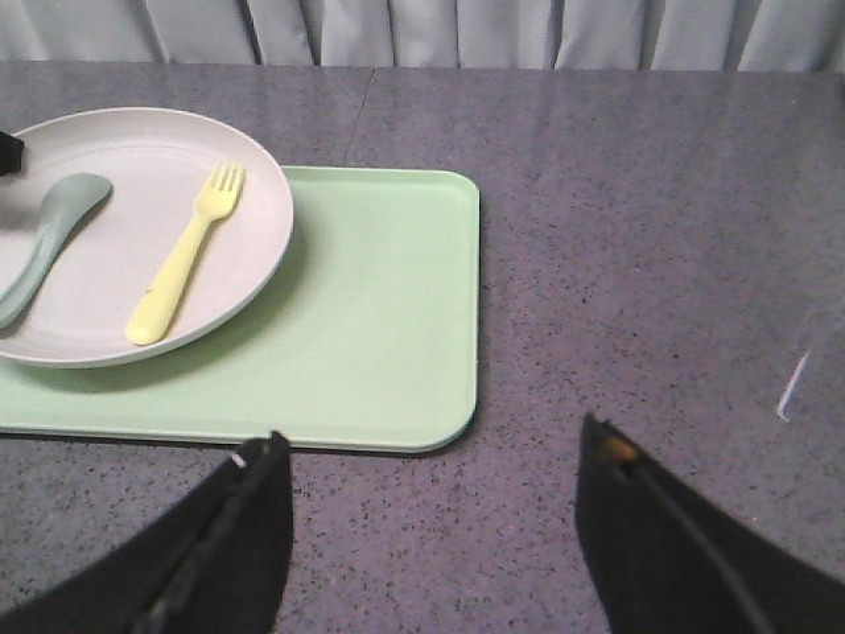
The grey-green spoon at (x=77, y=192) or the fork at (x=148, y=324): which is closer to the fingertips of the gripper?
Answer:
fork
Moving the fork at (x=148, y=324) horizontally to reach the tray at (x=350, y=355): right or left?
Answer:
right
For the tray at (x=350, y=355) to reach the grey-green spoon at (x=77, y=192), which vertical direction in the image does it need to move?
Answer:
up
